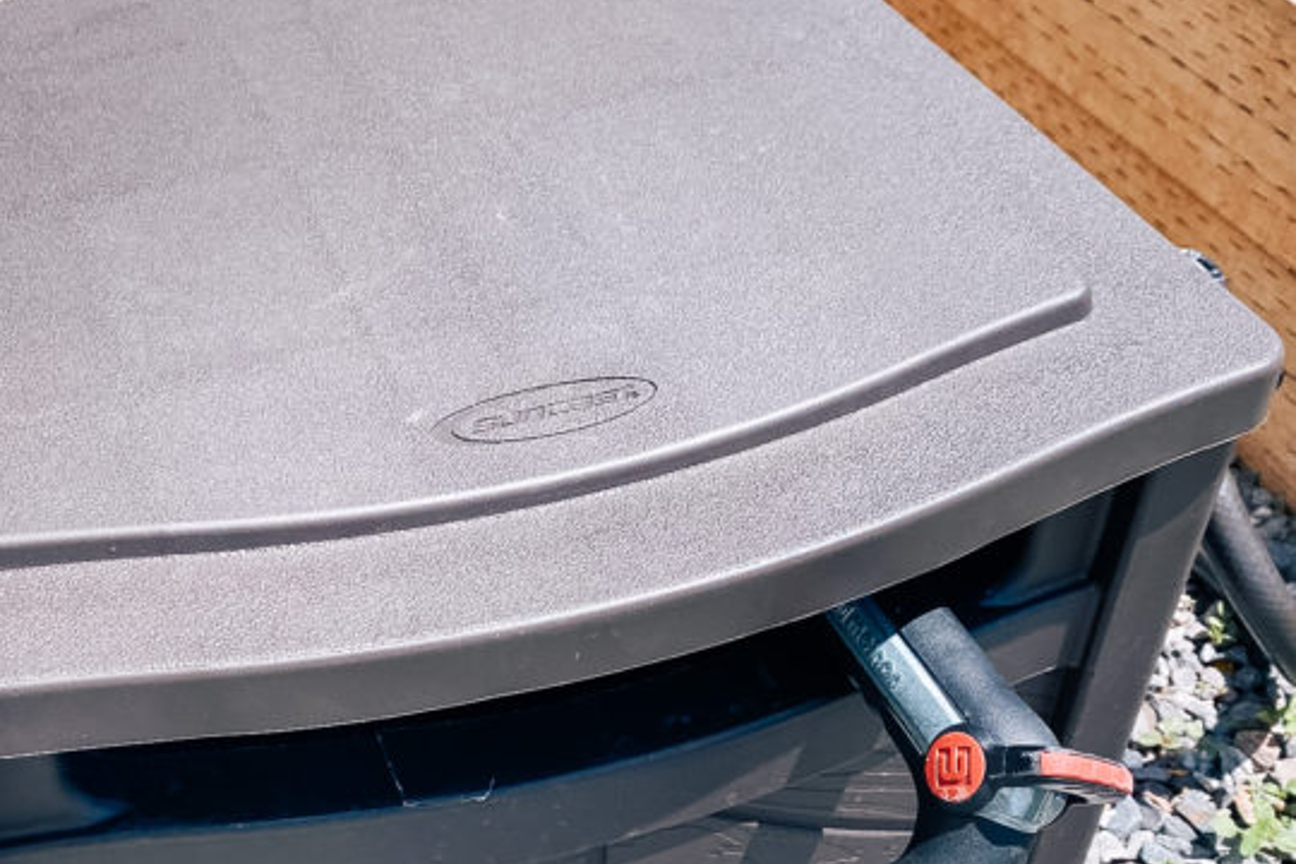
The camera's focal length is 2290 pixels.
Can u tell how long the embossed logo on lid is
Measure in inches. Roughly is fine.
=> 3 in
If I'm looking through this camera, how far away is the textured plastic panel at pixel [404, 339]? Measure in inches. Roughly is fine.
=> 32 in
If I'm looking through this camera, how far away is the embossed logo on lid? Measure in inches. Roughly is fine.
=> 31 in
